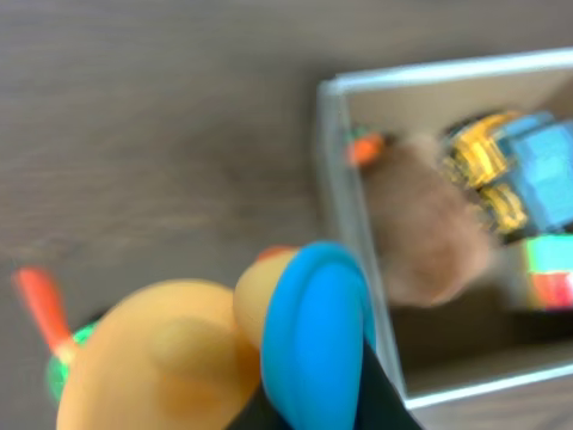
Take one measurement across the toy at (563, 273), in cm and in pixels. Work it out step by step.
True size ≈ 5.0 cm
Endpoints: (561, 234), (565, 308)
Apparent size = sqrt((565 - 561)^2 + (308 - 234)^2) = 74 px
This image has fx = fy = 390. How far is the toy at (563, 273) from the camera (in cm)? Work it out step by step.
Depth = focal length * true size / apparent size = 390 * 5.0 / 74 = 26.4 cm
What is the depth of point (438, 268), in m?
0.232
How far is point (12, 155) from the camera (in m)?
0.306
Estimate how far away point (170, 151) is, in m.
0.316
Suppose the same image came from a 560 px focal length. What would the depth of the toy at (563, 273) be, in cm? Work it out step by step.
Depth = focal length * true size / apparent size = 560 * 5.0 / 74 = 37.8 cm
